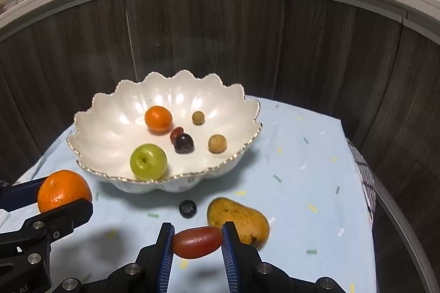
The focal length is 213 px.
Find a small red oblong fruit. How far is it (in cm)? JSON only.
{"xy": [197, 242], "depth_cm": 10.9}
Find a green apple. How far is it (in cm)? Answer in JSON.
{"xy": [148, 162], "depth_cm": 25.0}
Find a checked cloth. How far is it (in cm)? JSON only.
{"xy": [363, 173], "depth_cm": 27.9}
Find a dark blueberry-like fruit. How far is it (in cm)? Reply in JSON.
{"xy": [187, 208], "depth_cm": 24.5}
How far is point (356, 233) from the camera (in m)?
0.204
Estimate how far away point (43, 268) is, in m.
0.067
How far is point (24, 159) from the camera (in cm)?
58.6
